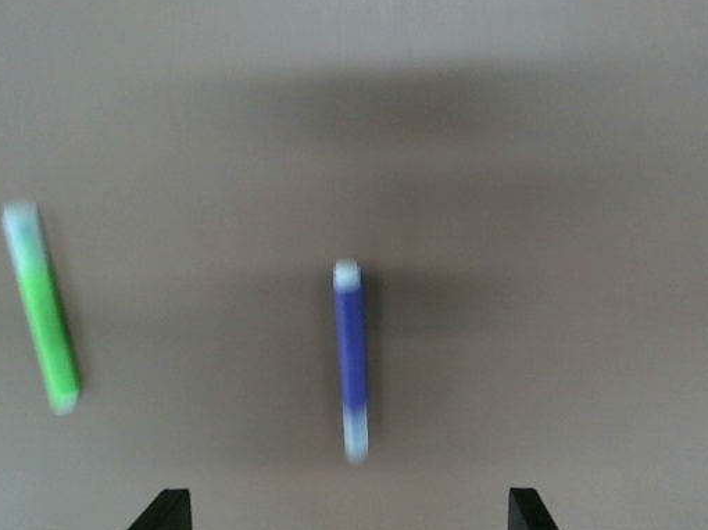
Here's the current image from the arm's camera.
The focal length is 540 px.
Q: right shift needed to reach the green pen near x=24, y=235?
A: No.
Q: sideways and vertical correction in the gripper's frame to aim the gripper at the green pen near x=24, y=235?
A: Left 189 mm, up 85 mm.
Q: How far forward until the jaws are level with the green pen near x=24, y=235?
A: 138 mm.
